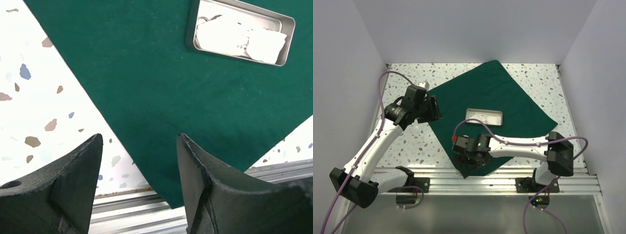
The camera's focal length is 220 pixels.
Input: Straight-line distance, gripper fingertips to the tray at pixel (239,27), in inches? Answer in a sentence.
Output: The gap is 12.5 inches.
